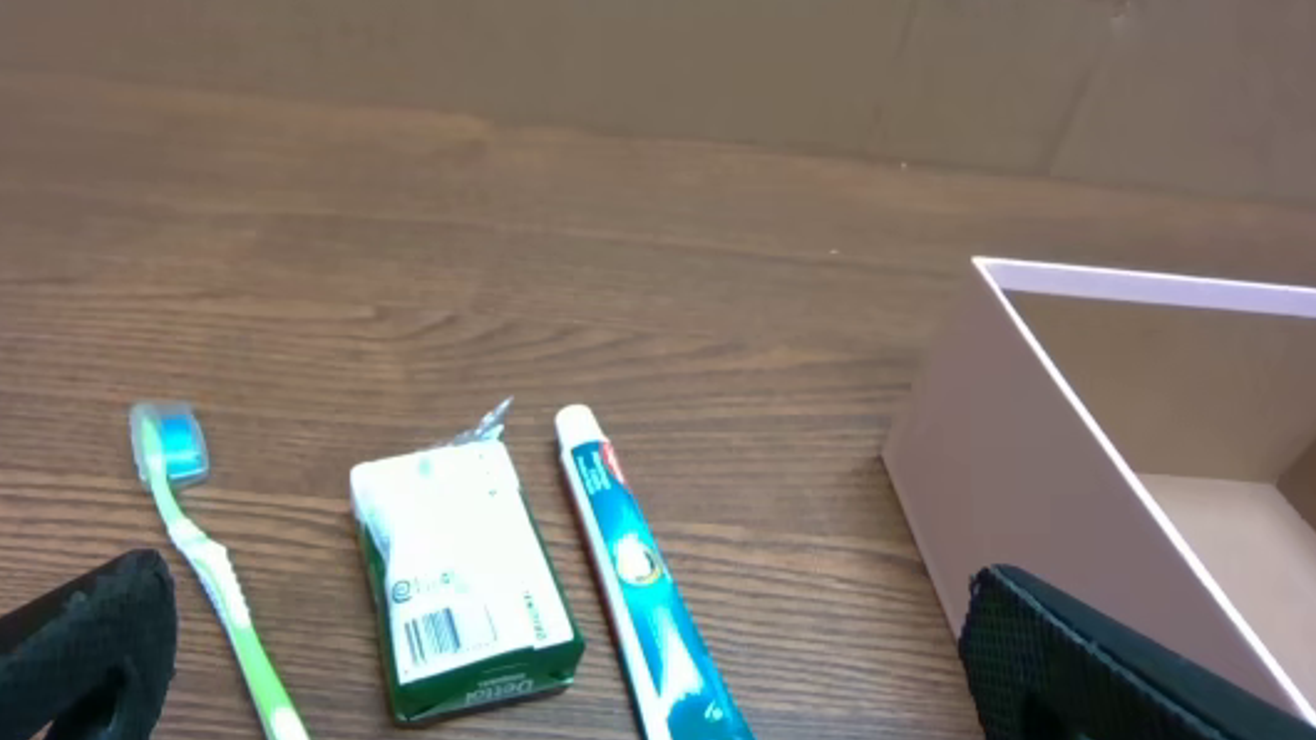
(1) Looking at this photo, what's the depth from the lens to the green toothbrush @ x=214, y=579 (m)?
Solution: 0.261
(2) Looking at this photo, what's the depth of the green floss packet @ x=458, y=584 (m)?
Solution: 0.243
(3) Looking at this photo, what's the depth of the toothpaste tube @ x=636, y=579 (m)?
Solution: 0.266
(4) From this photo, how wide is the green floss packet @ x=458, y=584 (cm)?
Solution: 5.4
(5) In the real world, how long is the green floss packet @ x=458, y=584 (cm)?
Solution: 8.7
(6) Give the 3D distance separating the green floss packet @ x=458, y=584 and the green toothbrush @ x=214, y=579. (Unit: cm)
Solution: 8.4
